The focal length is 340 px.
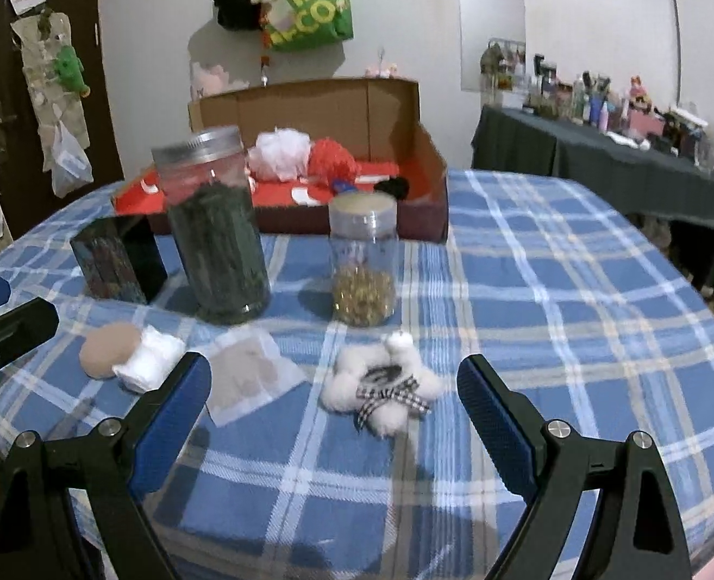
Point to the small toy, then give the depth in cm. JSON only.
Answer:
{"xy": [381, 386], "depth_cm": 16.5}

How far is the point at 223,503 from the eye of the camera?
120mm

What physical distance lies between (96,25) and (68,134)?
2.335 ft

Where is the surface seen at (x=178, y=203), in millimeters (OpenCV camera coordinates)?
(-102, -49, 168)

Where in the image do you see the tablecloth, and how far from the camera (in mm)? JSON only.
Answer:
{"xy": [552, 267], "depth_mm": 265}

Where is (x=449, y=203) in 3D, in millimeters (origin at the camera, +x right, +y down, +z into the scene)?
(110, -99, 374)

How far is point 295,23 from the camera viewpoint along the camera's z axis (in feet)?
2.926

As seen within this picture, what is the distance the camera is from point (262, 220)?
0.952 feet

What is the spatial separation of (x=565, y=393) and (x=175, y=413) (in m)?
0.191

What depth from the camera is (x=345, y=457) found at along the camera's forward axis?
5.67 inches

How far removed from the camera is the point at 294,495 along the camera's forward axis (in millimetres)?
127

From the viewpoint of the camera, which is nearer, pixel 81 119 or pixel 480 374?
pixel 480 374

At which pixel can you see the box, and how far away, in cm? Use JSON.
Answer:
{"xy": [389, 109], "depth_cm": 45.3}

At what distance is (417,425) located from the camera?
158 millimetres

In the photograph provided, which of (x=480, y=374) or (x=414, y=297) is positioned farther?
(x=414, y=297)

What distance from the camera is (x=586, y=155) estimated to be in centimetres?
64.8

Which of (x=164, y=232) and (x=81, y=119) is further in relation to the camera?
(x=81, y=119)

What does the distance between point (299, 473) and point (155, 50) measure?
5.821 feet

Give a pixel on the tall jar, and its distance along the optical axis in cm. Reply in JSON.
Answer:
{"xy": [218, 245], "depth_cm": 18.6}

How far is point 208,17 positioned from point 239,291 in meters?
1.519

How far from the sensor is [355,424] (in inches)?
6.27
